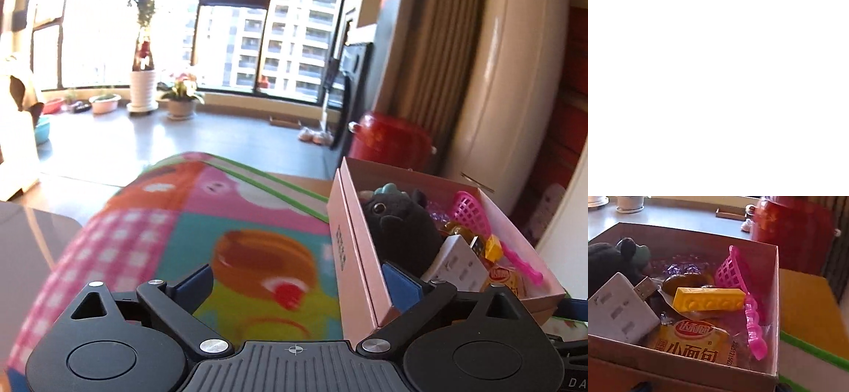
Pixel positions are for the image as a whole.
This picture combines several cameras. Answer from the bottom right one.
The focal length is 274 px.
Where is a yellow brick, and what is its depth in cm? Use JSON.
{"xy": [709, 299], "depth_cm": 22.1}
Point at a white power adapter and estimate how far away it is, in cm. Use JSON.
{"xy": [615, 314], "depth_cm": 19.6}
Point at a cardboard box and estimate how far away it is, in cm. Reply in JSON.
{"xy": [672, 386], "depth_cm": 13.7}
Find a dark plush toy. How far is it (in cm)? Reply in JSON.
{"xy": [591, 272], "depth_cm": 22.3}
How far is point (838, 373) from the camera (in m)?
0.24
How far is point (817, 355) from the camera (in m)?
0.26
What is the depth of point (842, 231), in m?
0.83
